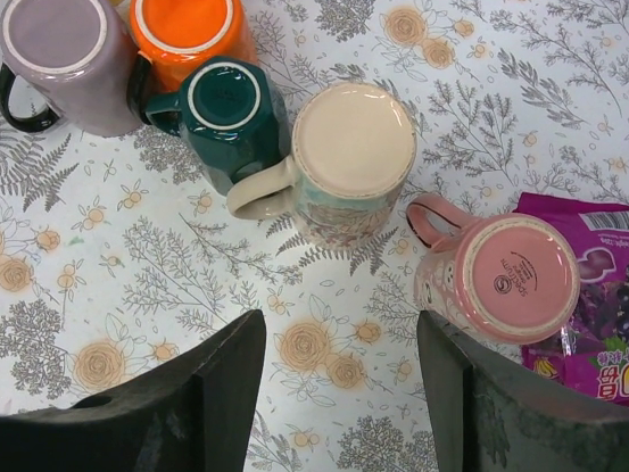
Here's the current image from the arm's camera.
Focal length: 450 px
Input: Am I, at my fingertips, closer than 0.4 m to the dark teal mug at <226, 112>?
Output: Yes.
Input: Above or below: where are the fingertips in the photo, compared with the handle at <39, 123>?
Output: Below.
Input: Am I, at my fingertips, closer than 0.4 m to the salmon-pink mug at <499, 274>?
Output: Yes.
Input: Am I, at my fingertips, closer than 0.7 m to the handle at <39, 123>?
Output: Yes.
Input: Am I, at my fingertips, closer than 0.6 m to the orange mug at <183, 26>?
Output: Yes.
